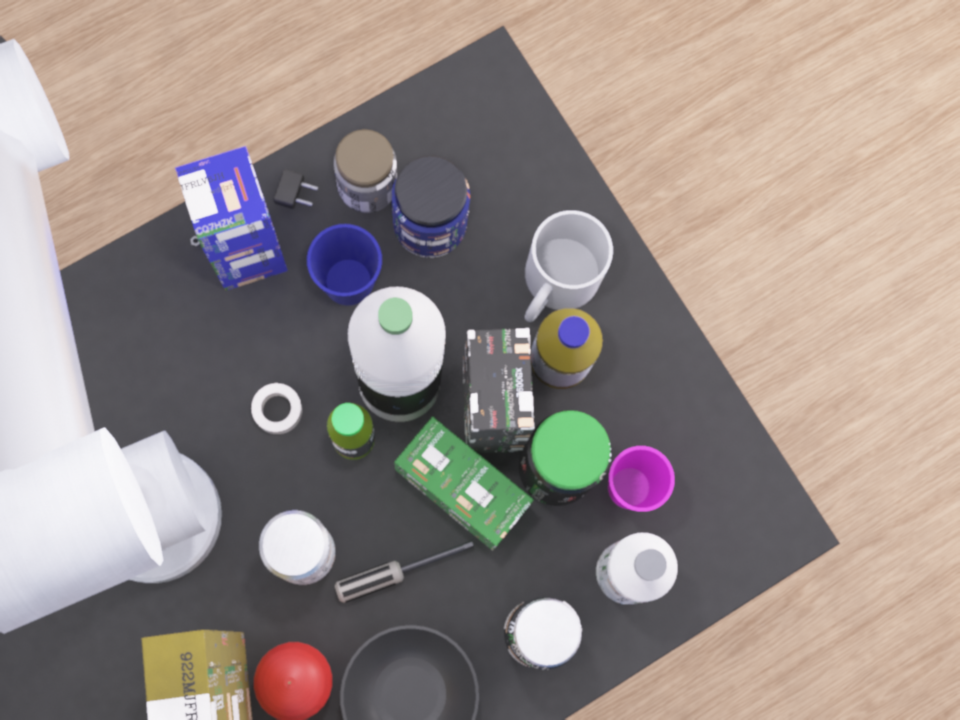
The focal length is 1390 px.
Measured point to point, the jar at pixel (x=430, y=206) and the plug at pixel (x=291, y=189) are 0.6 feet apart.
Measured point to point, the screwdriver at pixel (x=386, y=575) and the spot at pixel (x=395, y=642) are 0.2 feet apart.
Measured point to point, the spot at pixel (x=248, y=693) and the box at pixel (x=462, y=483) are 1.0 feet apart.
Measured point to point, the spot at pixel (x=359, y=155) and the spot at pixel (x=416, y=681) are 1.8 feet apart.
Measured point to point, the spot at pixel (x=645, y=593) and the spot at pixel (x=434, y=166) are 1.6 feet apart.
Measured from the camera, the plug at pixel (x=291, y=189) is 5.0 feet away.
